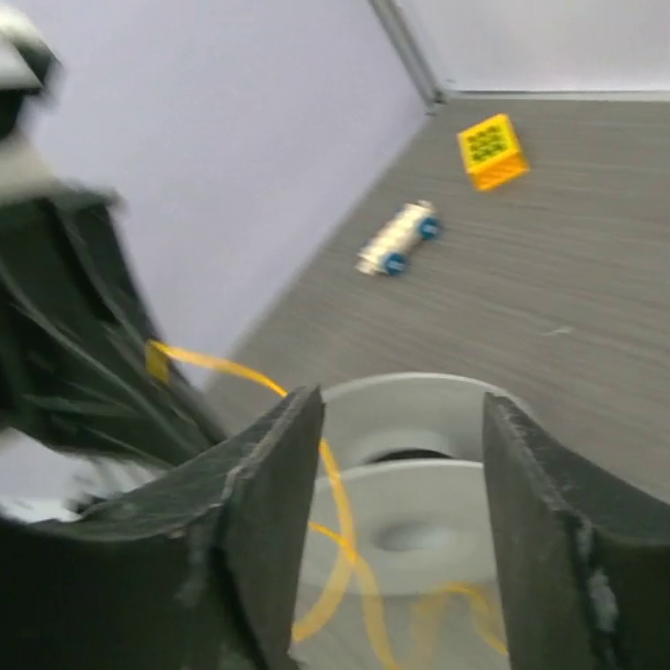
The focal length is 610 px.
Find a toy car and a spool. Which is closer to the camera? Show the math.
Toy car: pixel (413, 226), depth: about 75.0 cm
Spool: pixel (401, 418), depth: about 40.7 cm
Compare the depths: 40.7 < 75.0
Answer: spool
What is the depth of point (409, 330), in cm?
68.1
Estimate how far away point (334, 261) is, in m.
0.837
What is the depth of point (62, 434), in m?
0.244
